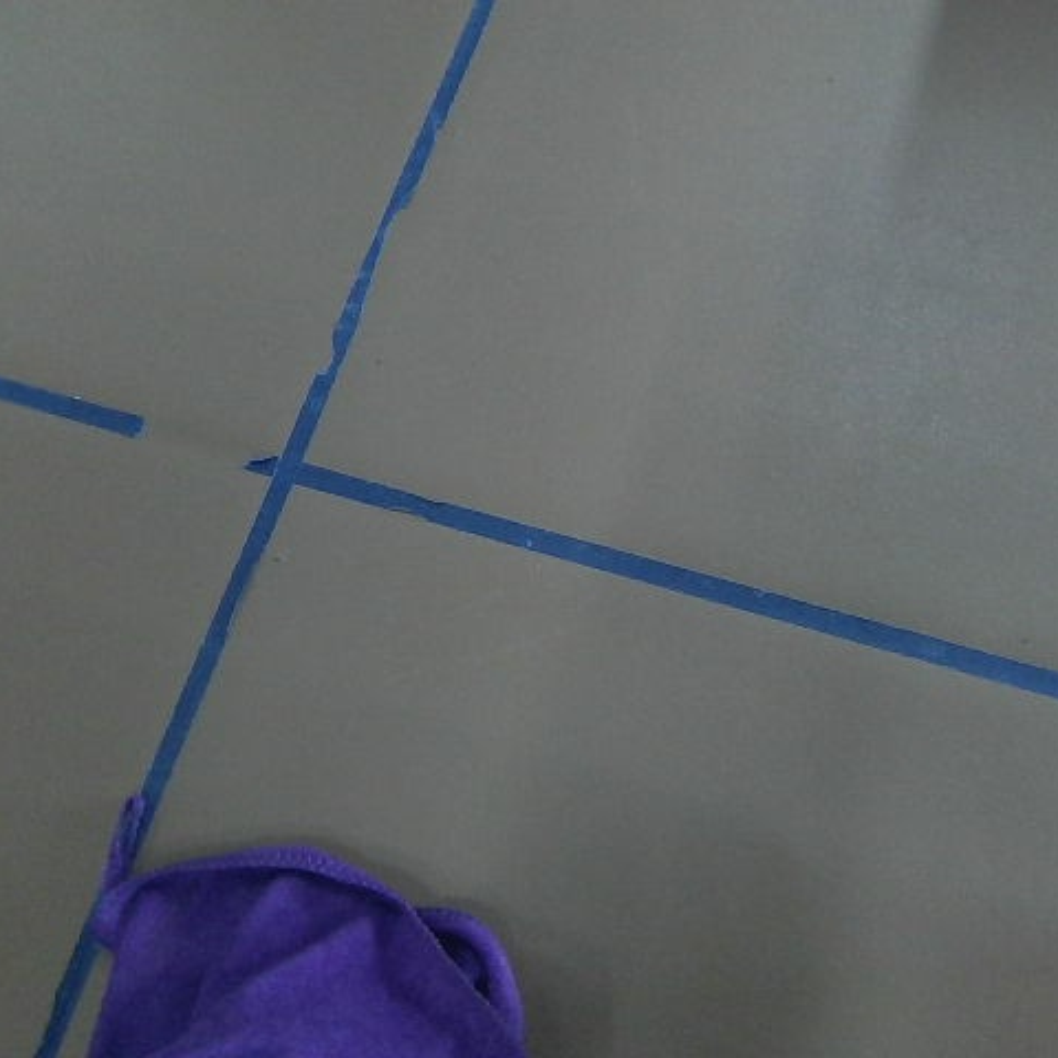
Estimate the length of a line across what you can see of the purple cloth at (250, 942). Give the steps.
Actual span ~ 15.3 cm
Edge pixels: (102, 942), (497, 942)
Span in pixels = 497 - 102 = 395 px
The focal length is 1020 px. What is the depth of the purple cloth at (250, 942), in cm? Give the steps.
Depth = focal length * actual span / span in pixels = 1020 * 15.3 / 395 = 39.5 cm
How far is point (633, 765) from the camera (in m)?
0.398
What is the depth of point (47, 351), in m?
0.464
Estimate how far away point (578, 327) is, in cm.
44.7
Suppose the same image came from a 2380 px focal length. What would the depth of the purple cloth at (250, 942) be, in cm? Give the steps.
Depth = focal length * actual span / span in pixels = 2380 * 15.3 / 395 = 92.2 cm
